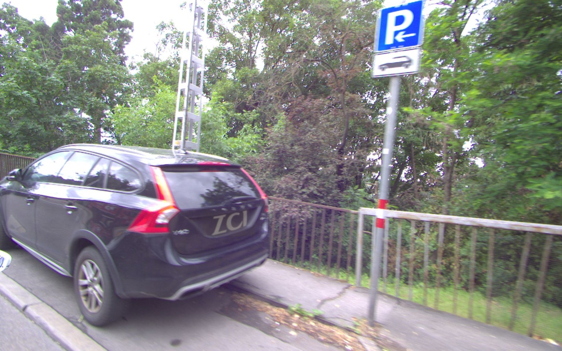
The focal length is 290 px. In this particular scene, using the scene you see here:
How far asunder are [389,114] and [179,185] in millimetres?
2036

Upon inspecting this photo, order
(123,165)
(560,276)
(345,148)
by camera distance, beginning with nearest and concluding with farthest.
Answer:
(123,165) → (560,276) → (345,148)

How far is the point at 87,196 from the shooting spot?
255 centimetres

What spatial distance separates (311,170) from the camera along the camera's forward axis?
810 cm

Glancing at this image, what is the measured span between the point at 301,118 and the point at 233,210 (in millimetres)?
5956

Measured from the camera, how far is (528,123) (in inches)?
189

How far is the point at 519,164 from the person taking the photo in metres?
4.52

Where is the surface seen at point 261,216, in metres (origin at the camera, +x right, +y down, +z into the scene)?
(-0.23, 0.35, 3.12)

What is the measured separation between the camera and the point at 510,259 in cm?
703

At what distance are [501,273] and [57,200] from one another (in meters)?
6.86

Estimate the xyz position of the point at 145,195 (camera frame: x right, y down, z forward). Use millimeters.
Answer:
(-1130, 99, 2381)

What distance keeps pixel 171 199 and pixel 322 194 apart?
206 inches

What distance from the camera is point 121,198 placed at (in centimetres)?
245

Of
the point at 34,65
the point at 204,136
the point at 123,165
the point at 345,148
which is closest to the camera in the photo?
the point at 123,165

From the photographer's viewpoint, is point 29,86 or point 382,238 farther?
point 29,86

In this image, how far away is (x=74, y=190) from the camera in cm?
278

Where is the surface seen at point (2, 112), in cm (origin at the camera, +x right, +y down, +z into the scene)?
(-1256, -307, 1294)

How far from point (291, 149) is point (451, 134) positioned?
389 cm

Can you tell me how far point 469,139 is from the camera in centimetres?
556

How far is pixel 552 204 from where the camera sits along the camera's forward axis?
13.0 ft

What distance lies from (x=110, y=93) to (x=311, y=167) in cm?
1354

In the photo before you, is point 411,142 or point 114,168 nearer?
point 114,168

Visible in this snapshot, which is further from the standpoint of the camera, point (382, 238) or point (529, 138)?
point (382, 238)
